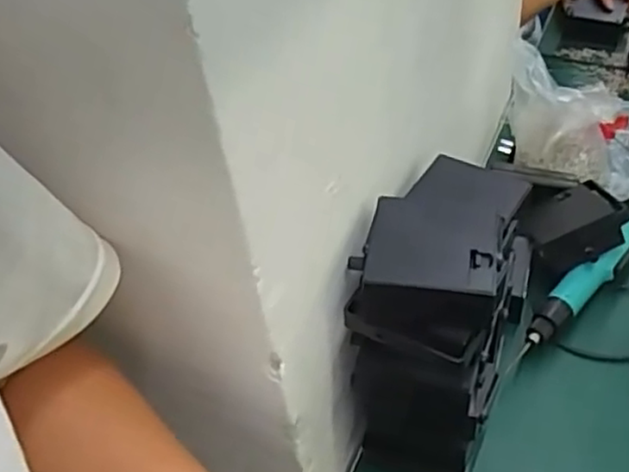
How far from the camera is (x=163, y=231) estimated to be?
0.371 meters

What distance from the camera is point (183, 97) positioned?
0.300m

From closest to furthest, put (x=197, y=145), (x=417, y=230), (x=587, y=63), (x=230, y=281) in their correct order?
(x=197, y=145) < (x=230, y=281) < (x=417, y=230) < (x=587, y=63)

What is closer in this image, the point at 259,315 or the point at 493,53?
the point at 259,315

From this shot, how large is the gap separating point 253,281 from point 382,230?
0.131 m

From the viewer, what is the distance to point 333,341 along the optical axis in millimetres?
504

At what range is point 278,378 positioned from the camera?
1.410ft

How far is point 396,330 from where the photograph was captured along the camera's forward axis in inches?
18.26

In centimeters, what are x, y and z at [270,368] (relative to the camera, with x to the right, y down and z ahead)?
(-2.6, 8.2, 42.8)

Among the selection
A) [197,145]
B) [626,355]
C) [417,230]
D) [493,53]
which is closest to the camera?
[197,145]

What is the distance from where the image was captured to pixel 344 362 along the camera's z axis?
53.8 centimetres

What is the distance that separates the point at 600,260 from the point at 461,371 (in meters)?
0.309

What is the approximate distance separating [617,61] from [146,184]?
3.004 ft

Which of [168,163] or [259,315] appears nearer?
[168,163]

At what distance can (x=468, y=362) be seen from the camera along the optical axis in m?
0.453

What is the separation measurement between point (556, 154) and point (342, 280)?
0.428 metres

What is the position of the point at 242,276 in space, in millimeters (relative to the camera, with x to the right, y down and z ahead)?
(-37, 21, 366)

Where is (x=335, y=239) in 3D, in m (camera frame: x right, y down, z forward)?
(0.015, 0.002, 0.459)

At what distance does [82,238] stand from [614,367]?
0.524 metres

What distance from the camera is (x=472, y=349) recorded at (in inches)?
17.79

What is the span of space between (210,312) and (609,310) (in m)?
0.464

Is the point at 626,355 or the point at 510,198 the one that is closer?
the point at 510,198

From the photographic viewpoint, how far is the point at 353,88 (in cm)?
39.6
